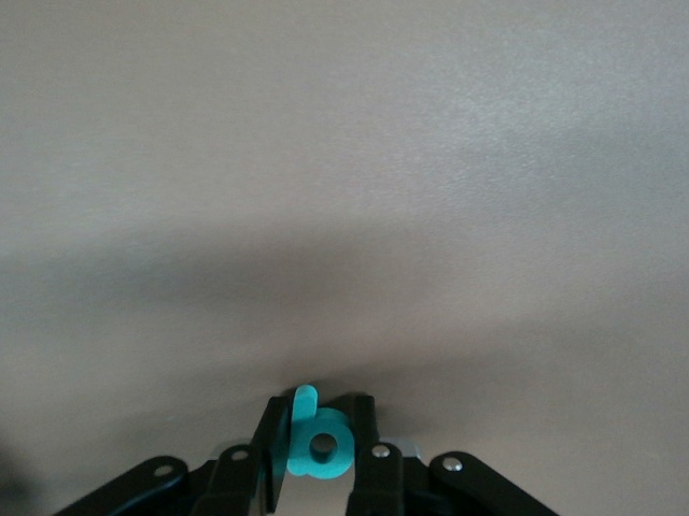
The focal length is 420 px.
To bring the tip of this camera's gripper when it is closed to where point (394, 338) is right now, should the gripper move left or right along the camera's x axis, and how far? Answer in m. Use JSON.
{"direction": "right", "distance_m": 0.027}

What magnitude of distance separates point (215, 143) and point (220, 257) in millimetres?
40

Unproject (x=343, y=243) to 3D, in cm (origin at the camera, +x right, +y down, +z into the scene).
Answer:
(-0.1, -0.7, 14.8)

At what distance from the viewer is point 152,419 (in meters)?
0.158

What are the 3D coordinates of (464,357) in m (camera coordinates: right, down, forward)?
(0.043, 0.035, 0.155)

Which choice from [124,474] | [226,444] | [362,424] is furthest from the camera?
[226,444]

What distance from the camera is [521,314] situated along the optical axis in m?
0.152

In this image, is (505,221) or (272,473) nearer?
(272,473)

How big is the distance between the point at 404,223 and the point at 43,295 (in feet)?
0.437

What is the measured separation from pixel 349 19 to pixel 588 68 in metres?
0.082

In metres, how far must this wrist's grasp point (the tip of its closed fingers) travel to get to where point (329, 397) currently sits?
0.014

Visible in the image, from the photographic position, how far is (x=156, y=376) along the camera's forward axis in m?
0.155

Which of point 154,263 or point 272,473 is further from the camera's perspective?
point 154,263

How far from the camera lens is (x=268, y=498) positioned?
12.6 centimetres

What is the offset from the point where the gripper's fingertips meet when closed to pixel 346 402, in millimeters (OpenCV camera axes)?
(10, -9, -7)

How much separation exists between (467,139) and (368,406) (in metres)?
0.101

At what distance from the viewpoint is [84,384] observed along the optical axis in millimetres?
155

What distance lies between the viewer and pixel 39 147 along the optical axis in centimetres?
14.3

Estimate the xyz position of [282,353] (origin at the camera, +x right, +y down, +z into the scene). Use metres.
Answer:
(-0.024, 0.033, 0.154)

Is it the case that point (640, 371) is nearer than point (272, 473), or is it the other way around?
point (272, 473)

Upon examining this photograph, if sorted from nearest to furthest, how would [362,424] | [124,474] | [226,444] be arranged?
[124,474] → [362,424] → [226,444]

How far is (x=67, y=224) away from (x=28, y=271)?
23 mm

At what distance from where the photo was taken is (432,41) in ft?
0.454

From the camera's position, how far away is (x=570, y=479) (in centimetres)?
16.2

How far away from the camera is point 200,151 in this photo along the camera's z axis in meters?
0.143

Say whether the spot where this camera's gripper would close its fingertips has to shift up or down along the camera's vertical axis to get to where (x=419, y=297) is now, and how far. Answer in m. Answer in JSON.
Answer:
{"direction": "up", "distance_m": 0.050}

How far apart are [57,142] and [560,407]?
0.675 feet
